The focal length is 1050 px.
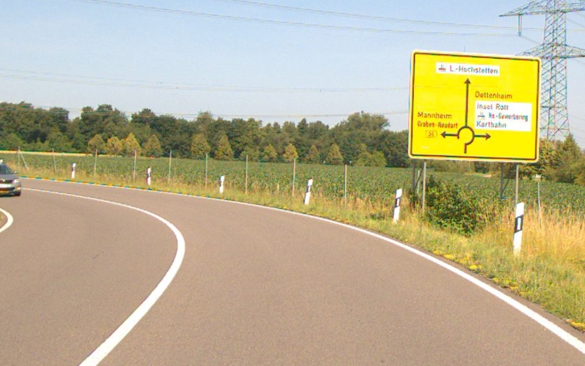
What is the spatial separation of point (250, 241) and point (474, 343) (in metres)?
12.8

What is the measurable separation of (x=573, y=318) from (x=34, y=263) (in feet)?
33.3

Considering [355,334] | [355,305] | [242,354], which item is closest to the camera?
[242,354]

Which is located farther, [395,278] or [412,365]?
[395,278]

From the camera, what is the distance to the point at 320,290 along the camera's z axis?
13285mm

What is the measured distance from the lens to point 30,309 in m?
12.0

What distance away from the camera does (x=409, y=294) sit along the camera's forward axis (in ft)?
42.2

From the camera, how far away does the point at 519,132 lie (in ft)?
88.2

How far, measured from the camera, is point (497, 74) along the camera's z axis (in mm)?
26785

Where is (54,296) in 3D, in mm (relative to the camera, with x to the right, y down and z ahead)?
(-2858, 1312, 13006)

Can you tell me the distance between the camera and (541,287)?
40.7 feet

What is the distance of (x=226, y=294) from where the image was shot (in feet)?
42.4

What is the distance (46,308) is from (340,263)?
20.4ft

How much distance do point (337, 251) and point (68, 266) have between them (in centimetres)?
491

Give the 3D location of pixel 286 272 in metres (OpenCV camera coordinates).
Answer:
(-0.09, 1.27, 15.59)

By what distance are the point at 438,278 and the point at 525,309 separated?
131 inches

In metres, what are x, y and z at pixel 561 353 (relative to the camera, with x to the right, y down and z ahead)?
(2.26, 1.37, 8.67)

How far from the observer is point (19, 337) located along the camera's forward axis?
9855mm

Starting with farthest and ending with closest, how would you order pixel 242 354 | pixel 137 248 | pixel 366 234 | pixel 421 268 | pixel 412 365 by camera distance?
pixel 366 234 > pixel 137 248 > pixel 421 268 > pixel 242 354 > pixel 412 365

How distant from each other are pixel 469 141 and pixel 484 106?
3.12 feet

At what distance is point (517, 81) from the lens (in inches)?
1059

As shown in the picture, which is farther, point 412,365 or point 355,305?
point 355,305

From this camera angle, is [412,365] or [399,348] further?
[399,348]
